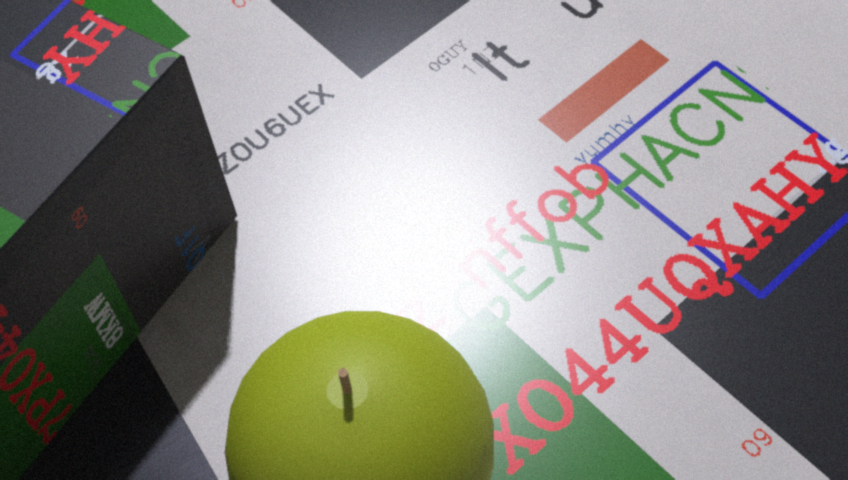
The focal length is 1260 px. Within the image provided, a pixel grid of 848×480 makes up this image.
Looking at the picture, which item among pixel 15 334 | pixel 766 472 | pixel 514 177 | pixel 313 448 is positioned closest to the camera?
pixel 313 448

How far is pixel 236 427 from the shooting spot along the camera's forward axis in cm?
33.4

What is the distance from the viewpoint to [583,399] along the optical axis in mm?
393

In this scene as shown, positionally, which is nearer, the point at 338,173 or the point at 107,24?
the point at 107,24

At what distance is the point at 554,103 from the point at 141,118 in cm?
16.1

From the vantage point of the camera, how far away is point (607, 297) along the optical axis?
0.412m

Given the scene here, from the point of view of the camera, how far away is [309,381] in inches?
12.84

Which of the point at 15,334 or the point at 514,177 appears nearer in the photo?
the point at 15,334

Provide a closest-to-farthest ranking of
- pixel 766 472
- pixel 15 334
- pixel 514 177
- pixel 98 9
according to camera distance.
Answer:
pixel 15 334 → pixel 766 472 → pixel 514 177 → pixel 98 9

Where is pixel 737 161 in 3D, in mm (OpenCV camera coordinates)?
(109, -27, 438)

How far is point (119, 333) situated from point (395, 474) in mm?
127

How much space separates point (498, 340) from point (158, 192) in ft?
0.384

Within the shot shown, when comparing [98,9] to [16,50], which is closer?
[16,50]

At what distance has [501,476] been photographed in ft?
1.250

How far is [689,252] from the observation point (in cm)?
41.9

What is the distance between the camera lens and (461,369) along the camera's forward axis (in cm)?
34.0

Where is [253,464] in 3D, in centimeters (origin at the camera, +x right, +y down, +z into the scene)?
(-4.4, 5.8, 32.6)

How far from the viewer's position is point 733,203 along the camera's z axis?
42.8 centimetres

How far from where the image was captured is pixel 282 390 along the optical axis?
0.327 metres

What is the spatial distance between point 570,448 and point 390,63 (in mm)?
165

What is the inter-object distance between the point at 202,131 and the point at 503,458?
137 millimetres

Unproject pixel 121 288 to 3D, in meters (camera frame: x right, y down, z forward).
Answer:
(-0.094, 0.015, 0.391)

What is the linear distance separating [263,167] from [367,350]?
0.447 ft
